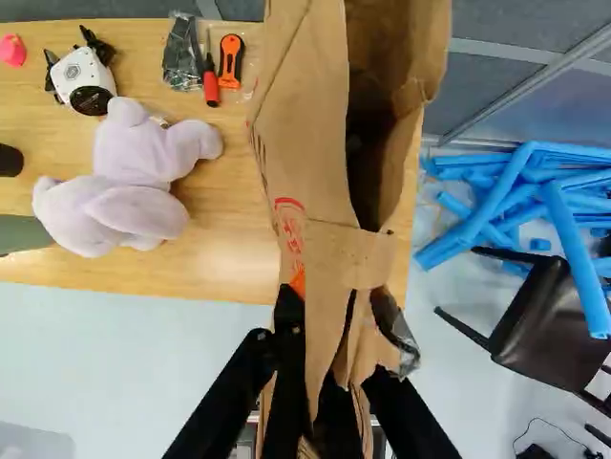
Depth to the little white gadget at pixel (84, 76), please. 41 centimetres
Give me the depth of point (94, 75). 41 centimetres
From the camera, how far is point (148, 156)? 38 centimetres
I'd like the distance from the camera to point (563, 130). 92 centimetres
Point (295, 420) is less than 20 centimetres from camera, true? Yes
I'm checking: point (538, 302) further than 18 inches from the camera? Yes
